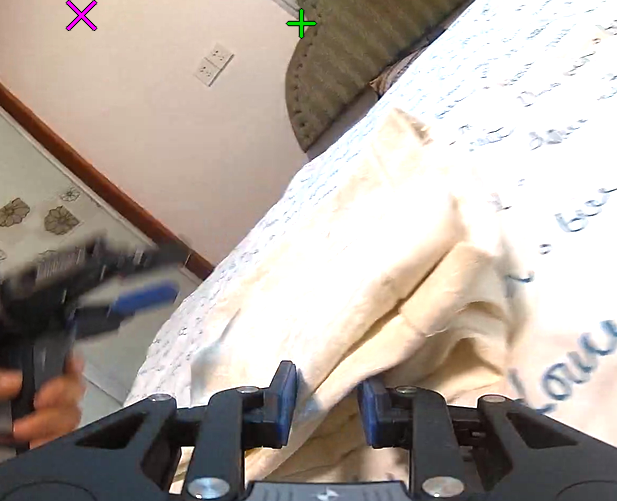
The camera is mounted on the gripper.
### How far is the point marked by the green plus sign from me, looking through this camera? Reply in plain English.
The depth is 1.38 m.

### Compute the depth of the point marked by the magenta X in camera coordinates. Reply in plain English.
Around 1.39 m.

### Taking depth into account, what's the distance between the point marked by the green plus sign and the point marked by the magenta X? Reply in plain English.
That's roughly 1.05 m.

